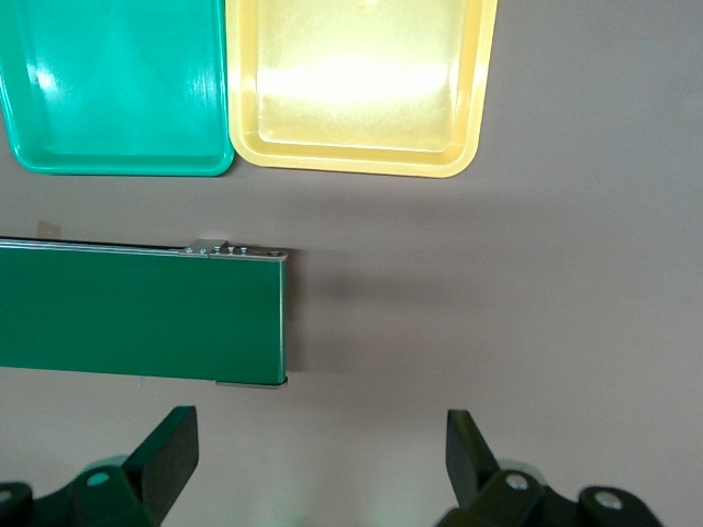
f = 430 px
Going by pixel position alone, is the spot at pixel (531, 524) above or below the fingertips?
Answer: below
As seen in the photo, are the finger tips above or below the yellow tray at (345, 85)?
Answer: below
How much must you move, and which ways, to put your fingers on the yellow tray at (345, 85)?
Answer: 4 millimetres to the right, then 219 millimetres up, then 323 millimetres forward
